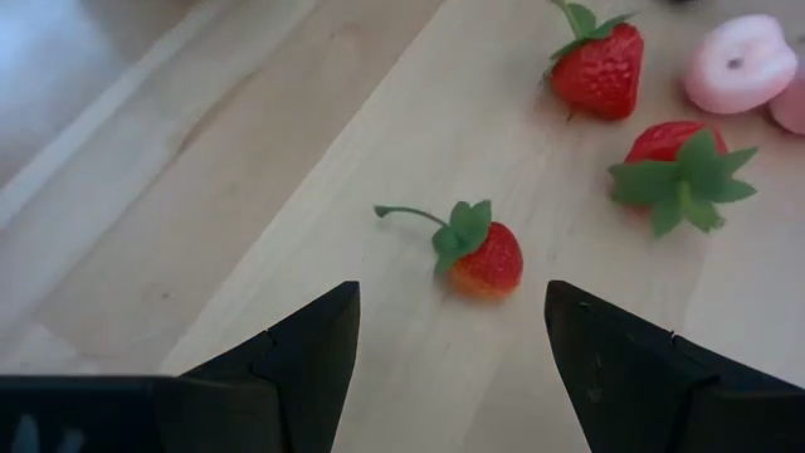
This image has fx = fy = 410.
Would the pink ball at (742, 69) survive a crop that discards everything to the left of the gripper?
yes
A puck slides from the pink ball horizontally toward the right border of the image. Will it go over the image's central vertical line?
no
